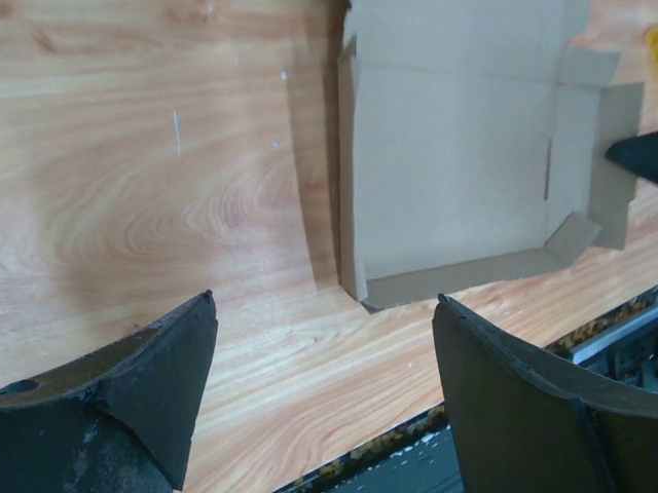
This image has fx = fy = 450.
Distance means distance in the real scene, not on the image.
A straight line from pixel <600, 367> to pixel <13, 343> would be 18.6in long.
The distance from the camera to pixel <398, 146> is 11.6in.
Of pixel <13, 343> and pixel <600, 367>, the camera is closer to pixel <13, 343>.
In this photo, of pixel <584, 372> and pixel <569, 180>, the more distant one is pixel <569, 180>.
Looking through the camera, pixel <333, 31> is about 10.6in away.
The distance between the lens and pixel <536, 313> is 14.7in.
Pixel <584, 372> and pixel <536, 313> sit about 12.4in from each other.
